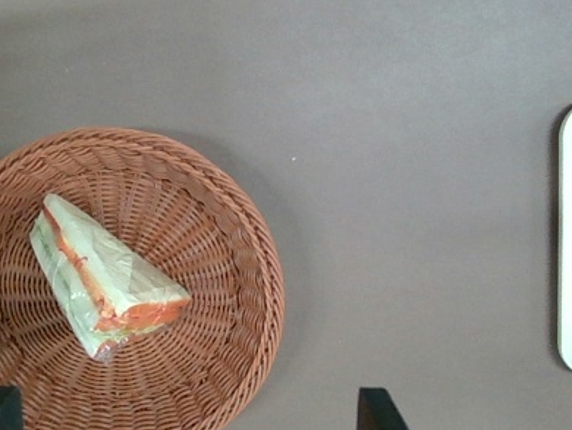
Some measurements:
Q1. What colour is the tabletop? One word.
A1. Grey

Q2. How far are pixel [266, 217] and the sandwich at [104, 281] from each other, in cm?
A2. Approx. 17.0 cm

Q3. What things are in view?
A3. Wicker basket, wrapped sandwich, white object edge, gripper tips

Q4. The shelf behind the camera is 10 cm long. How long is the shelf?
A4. 10 cm

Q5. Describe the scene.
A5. A round woven basket holding a wrapped, wedge-shaped sandwich sits on the left of a plain grey surface. The edge of a white object shows at the right, and dark gripper tips are visible along the bottom.

